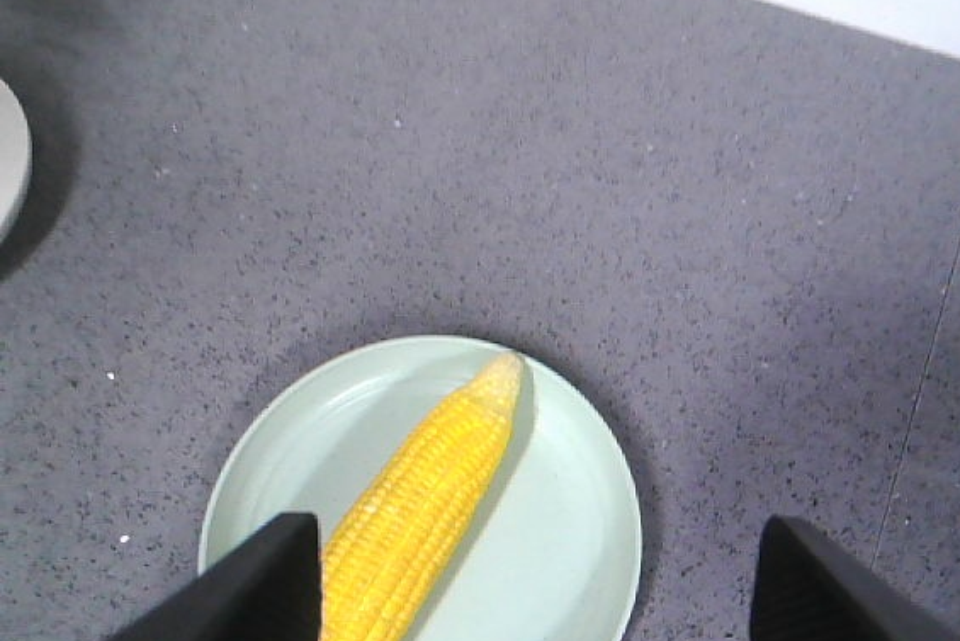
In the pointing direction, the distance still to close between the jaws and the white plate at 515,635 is 19.6 centimeters.
